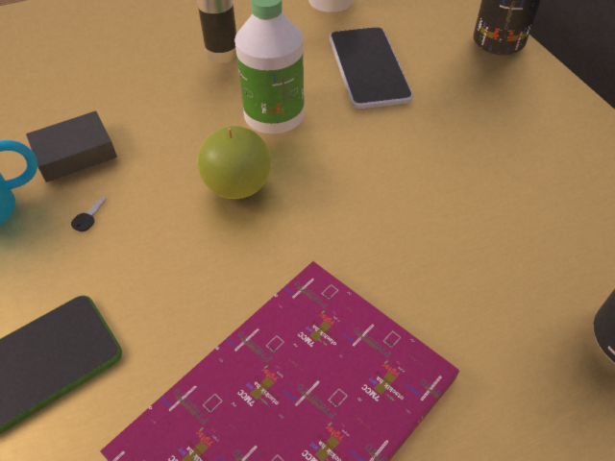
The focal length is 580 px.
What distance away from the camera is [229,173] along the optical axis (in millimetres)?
540

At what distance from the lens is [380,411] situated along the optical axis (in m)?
0.432

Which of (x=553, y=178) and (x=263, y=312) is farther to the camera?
(x=553, y=178)

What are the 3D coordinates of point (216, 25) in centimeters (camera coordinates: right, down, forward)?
(-10.9, -24.6, 69.0)

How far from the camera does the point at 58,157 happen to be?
1.950 ft

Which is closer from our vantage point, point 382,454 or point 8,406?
point 382,454

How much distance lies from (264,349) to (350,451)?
104mm

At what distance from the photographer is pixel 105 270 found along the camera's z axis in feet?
1.753

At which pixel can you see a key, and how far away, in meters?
(86, 217), 0.570 meters

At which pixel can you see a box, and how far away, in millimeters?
[71, 146], 604 millimeters

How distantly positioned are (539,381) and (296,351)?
0.647 ft

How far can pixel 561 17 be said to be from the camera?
40.55 inches

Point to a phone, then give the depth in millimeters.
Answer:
(370,68), 709 millimeters

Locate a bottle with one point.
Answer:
[270,69]

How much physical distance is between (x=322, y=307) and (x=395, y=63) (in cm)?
36.7

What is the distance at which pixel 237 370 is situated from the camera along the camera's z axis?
45.4 centimetres

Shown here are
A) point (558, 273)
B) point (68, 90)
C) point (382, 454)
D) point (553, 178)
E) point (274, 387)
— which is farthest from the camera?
point (68, 90)

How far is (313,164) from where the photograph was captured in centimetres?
61.8

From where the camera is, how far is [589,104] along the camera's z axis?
676 mm

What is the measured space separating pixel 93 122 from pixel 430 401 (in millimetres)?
452

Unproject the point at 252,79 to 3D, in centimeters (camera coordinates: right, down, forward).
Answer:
(-5.7, -15.7, 59.6)
